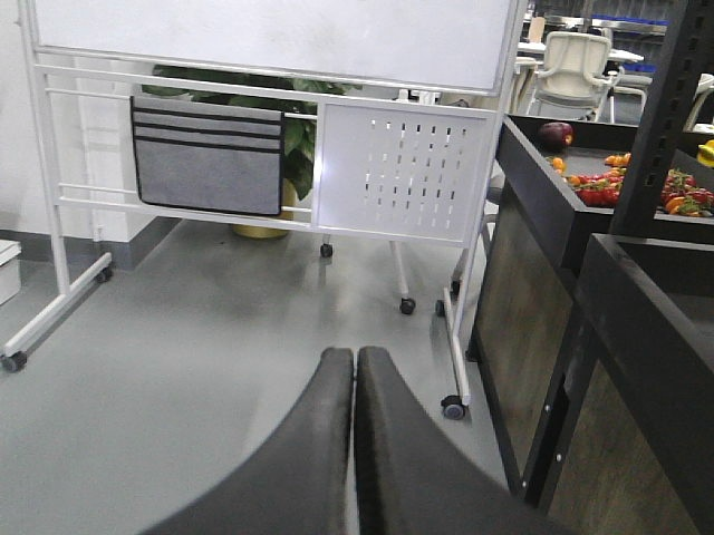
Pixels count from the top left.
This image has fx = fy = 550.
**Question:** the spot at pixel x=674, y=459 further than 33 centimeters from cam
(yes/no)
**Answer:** yes

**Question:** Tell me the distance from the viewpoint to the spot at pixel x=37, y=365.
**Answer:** 156 centimeters

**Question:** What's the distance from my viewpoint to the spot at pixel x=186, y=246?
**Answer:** 232 centimeters

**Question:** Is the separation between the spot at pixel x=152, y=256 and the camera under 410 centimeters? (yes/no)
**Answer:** yes

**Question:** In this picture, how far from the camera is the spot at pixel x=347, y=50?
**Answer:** 138 centimeters

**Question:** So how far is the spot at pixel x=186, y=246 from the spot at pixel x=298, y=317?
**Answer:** 70 centimeters

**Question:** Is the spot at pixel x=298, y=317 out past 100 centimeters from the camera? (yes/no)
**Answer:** yes

